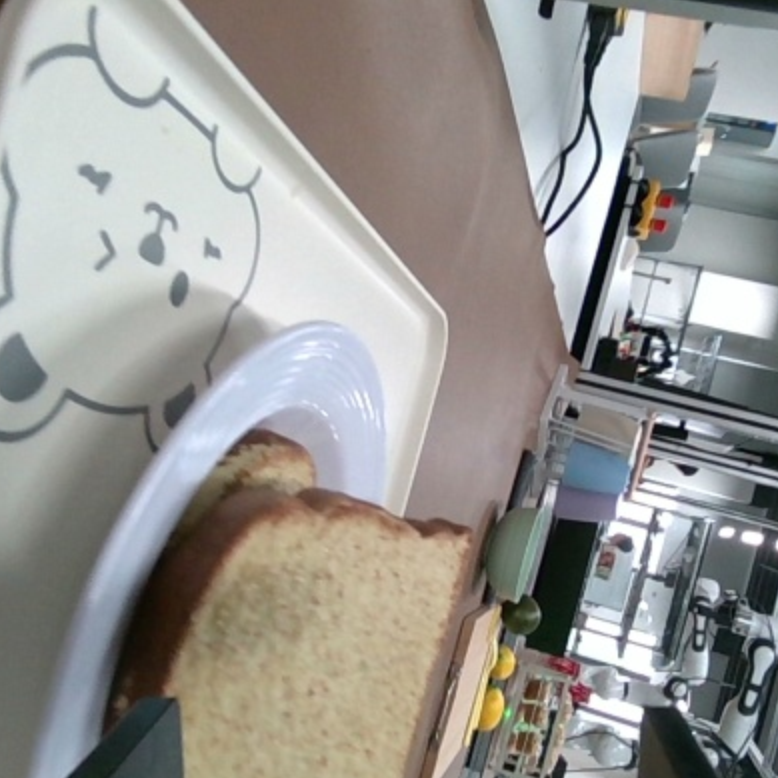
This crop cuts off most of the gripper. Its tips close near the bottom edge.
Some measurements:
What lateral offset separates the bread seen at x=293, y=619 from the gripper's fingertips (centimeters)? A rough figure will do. left 4
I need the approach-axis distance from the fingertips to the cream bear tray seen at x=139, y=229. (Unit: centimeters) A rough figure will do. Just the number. 6
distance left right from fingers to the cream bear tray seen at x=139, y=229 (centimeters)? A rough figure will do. left 8
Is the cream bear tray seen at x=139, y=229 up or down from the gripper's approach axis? up
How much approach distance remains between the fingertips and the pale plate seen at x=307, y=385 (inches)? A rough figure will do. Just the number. 4
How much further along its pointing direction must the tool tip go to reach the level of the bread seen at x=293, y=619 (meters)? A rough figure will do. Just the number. 0.06
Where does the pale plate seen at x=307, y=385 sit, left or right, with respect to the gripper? left
